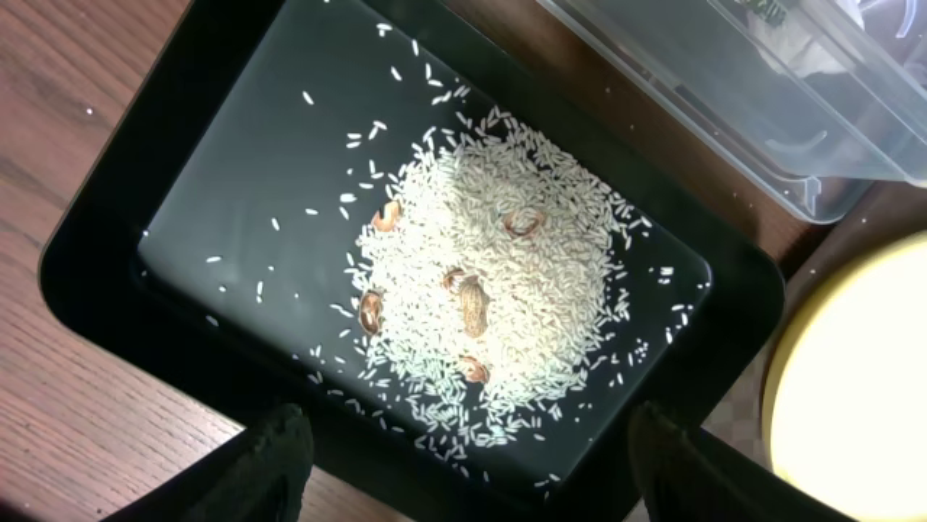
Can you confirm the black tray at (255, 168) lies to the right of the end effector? No
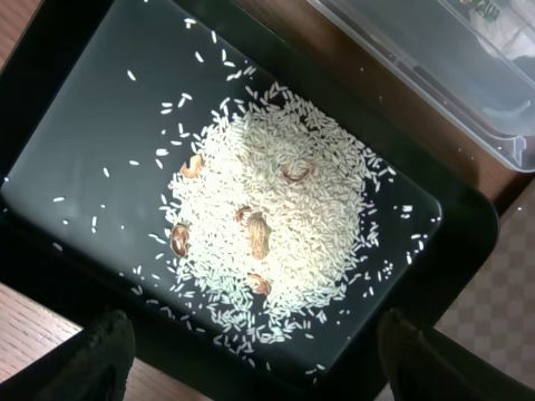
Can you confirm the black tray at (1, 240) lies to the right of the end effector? No
